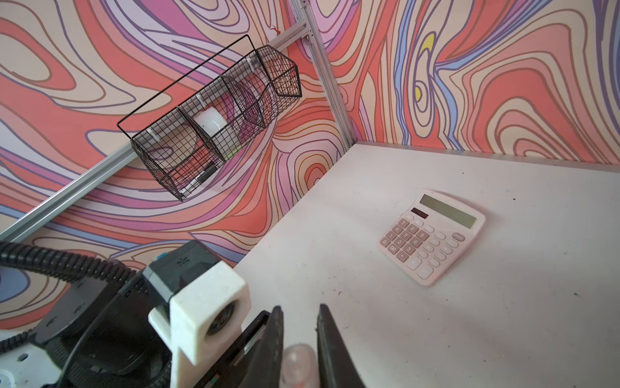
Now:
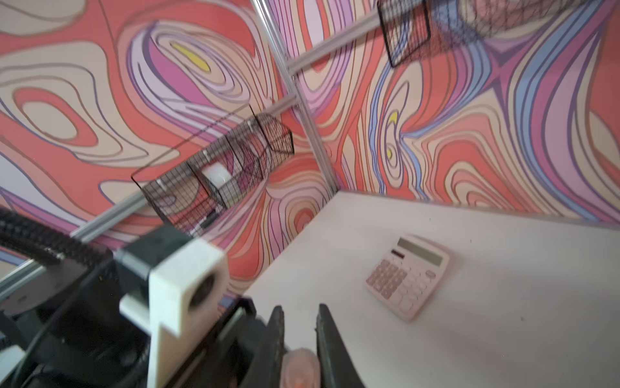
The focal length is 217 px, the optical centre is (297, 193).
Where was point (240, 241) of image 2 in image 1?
[246, 197]
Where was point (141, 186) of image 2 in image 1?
[132, 137]
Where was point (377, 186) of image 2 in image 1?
[401, 136]
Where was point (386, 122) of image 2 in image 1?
[418, 51]
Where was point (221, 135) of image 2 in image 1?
[216, 75]
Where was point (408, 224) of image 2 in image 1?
[435, 179]
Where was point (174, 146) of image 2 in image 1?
[163, 89]
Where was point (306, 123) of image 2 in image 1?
[318, 61]
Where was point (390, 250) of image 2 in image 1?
[411, 209]
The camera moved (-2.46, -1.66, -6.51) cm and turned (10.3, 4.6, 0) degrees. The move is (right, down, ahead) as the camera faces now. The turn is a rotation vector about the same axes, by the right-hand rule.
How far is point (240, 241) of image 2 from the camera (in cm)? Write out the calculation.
In image 1: (246, 197)
Lens distortion: small
With the camera's turn undone = (246, 197) rotated by (-10.3, -4.6, 0) degrees = (226, 237)
Shift in x = 226 − 240 = -14 px
Pixels from centre = 226 − 297 = -71 px
Depth = (focal length × move right − pixels from centre × move ahead) ÷ shift = (217 × (-2.46) − (-71) × (-6.51)) ÷ (-14) = (-533.82 − 462.21) ÷ (-14) = -996.03 ÷ (-14) = 71.1 cm
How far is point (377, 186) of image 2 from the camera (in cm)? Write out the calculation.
In image 1: (401, 136)
Lens distortion: small
With the camera's turn undone = (401, 136) rotated by (-10.3, -4.6, 0) degrees = (378, 177)
Shift in y = 177 − 186 = -9 px, too small to triangulate
Estimated depth ≈ 76.0 cm
